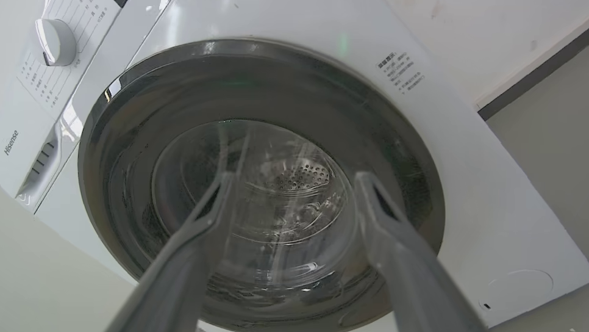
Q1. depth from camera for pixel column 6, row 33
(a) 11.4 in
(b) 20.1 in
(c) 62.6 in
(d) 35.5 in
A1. (d) 35.5 in

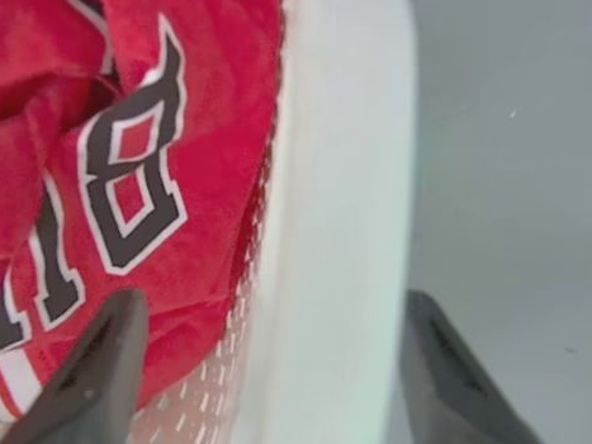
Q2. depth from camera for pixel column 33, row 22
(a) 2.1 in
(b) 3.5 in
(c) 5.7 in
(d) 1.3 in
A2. (c) 5.7 in

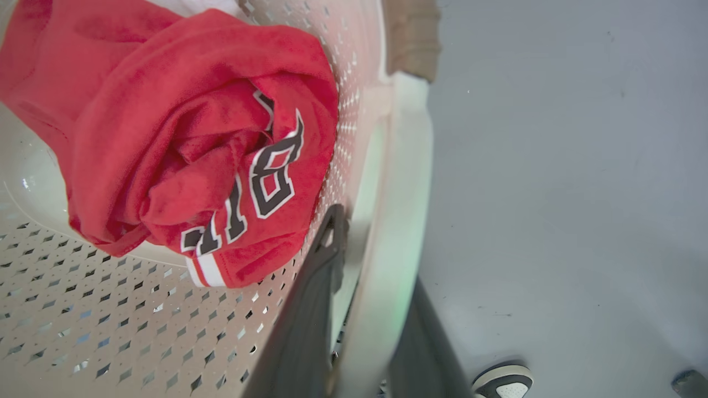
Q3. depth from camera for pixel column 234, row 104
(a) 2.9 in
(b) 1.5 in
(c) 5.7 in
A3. (c) 5.7 in

